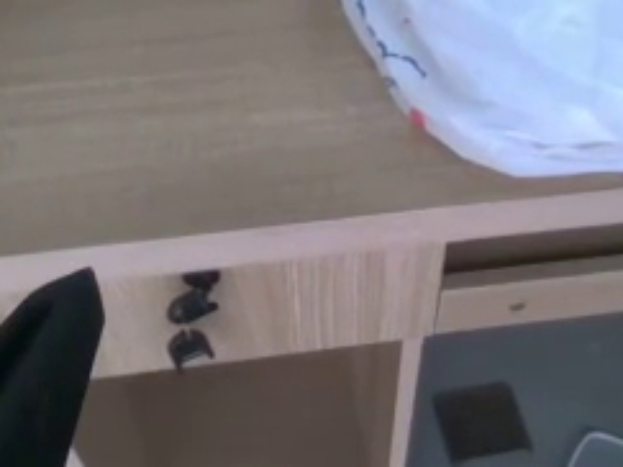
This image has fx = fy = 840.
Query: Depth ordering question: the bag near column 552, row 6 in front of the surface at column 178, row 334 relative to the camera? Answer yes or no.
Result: yes
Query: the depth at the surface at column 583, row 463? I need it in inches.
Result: Estimated at 42.6 inches.
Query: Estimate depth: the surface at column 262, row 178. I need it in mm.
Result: Depth: 470 millimeters.
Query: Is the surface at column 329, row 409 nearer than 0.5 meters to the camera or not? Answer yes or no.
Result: no
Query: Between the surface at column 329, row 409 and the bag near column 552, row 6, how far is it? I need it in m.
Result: Best guess: 0.673 meters.
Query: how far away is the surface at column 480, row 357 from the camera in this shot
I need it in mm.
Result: Looks like 1191 millimeters.
